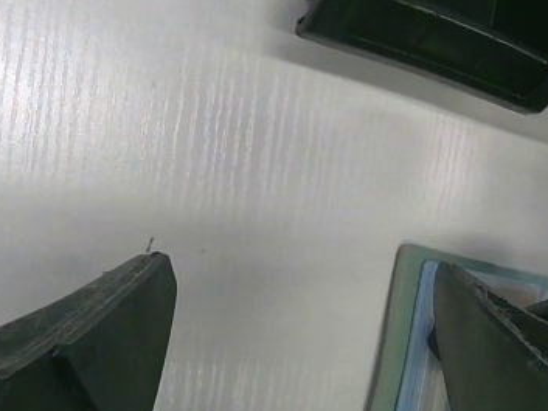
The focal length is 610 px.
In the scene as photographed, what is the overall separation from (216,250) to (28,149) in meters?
0.07

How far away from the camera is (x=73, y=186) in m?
0.21

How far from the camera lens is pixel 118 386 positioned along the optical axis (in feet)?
0.37

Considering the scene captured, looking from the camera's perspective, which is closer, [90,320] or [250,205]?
[90,320]

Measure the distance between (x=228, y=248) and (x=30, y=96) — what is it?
0.286ft

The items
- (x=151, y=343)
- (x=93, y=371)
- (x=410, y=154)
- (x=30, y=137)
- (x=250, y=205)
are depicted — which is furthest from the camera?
(x=410, y=154)

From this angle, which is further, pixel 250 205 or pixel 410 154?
pixel 410 154

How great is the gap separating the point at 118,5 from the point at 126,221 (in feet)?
0.24

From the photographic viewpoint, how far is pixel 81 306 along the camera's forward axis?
0.11 meters

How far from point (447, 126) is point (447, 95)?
0.01 metres

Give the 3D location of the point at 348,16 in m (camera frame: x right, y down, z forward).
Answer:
(0.026, -0.065, 0.206)

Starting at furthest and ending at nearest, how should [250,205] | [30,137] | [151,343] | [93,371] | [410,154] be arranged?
1. [410,154]
2. [250,205]
3. [30,137]
4. [151,343]
5. [93,371]

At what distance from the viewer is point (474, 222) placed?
0.28m

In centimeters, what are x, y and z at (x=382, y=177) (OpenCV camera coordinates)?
(4.7, -1.3, 26.2)

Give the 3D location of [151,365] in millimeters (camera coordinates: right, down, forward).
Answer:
(-26, 34, 134)

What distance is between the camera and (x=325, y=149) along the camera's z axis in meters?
0.25

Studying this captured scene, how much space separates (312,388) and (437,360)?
0.06 meters

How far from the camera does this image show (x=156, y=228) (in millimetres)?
225

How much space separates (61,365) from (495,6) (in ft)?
0.84

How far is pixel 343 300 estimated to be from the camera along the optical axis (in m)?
0.26

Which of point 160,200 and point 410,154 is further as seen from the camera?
point 410,154

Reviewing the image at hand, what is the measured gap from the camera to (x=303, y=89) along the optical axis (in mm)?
244

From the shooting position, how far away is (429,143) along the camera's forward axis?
10.67 inches
